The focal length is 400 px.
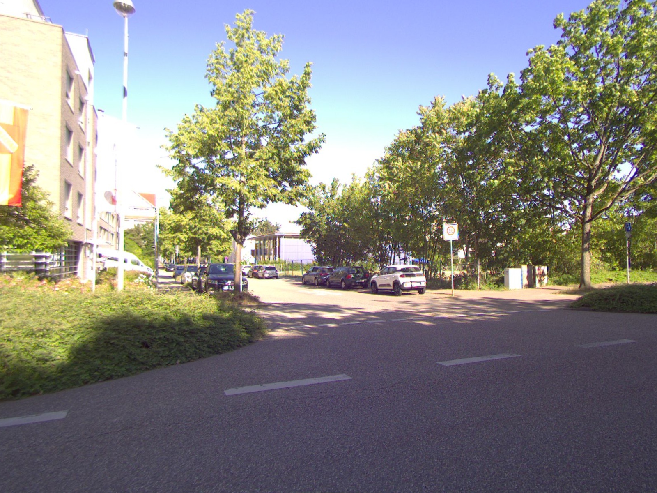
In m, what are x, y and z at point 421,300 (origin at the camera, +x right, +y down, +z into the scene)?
(3.57, 1.98, 15.31)

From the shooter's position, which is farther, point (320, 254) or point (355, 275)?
point (320, 254)

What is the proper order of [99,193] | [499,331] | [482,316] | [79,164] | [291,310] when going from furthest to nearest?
[79,164] → [99,193] → [291,310] → [482,316] → [499,331]

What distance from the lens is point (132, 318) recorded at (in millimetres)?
6470

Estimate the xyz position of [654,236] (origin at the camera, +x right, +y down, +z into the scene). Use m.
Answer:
(22.33, -0.63, 27.12)

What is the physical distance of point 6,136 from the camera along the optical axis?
12.6 meters

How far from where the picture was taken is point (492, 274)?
20670 millimetres

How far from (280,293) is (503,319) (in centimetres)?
1253

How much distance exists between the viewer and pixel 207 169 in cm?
1498

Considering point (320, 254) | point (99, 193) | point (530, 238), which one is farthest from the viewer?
point (320, 254)

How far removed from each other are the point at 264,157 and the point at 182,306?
866cm

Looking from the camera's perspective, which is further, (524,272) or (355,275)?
(355,275)

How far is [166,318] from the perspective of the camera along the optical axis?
6811mm

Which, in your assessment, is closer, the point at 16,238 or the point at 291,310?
the point at 291,310

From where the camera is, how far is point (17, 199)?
12.9 meters

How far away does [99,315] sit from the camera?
6.38m

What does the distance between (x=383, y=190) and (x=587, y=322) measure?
1232 cm

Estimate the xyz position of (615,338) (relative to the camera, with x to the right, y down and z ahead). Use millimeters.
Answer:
(5412, 1667, 7479)

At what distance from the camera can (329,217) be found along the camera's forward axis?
41.8 m

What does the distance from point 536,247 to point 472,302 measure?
9.14 m

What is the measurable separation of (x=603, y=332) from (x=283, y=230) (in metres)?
71.0

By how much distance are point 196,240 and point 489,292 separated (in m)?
20.2

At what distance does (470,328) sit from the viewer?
8785mm
